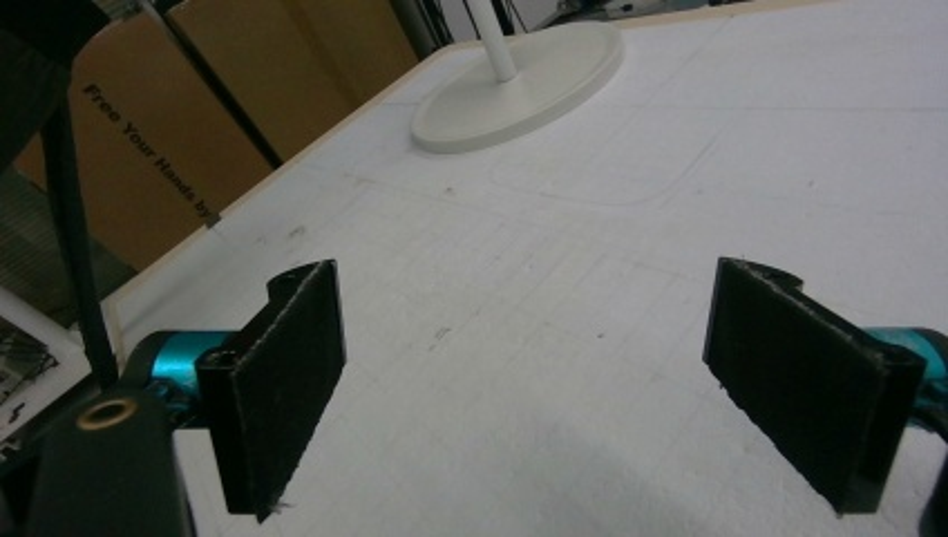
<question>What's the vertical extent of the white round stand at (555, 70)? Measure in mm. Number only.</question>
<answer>16</answer>
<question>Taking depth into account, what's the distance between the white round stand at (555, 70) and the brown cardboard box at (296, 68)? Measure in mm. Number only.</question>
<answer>1742</answer>
